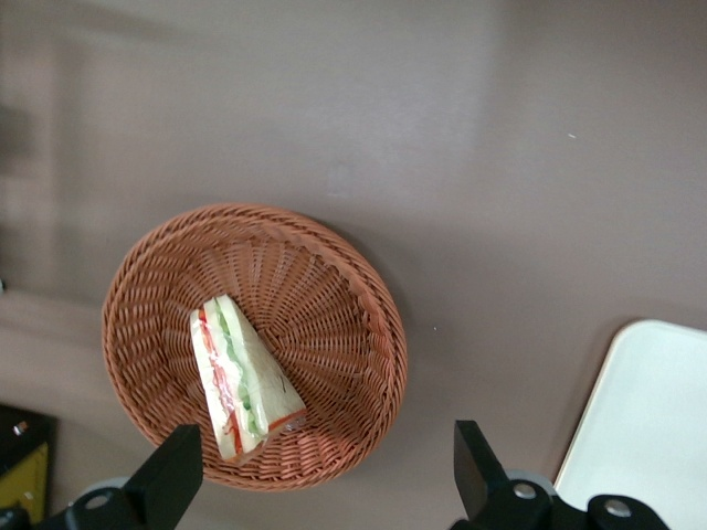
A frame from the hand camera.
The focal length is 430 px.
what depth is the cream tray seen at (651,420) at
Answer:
44.4 centimetres
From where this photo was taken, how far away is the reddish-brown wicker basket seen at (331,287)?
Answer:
42.6 centimetres
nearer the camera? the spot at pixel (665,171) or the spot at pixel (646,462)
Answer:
the spot at pixel (665,171)
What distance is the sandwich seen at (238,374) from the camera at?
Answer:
37.4 centimetres
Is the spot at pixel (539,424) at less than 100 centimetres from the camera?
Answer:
yes
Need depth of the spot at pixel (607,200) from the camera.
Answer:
40.3 centimetres
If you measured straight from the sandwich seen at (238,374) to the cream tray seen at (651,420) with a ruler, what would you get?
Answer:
42.1 centimetres
